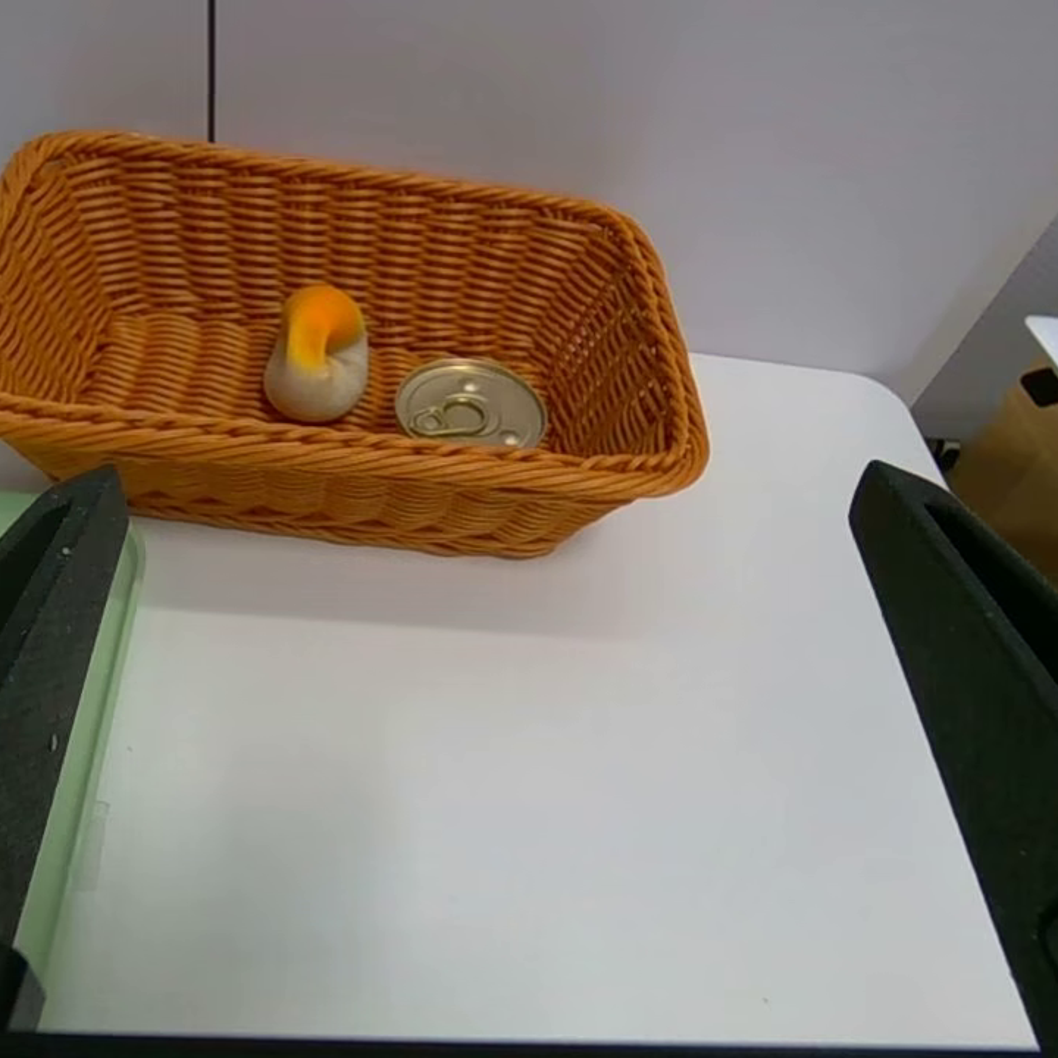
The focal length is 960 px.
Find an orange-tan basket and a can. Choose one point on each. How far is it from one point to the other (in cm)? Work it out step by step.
Orange-tan basket: pixel (143, 244), depth: about 46.6 cm
Can: pixel (470, 401), depth: about 42.4 cm
Offset in the image plane: about 17.8 cm
Depth offset = 46.6 - 42.4 = 4.2 cm
Distance = sqrt(offset in the image plane^2 + depth offset^2) = sqrt(17.8^2 + 4.2^2) = 18.3 cm
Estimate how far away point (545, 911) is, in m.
0.33
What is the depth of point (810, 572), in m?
0.46
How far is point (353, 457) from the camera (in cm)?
33.6
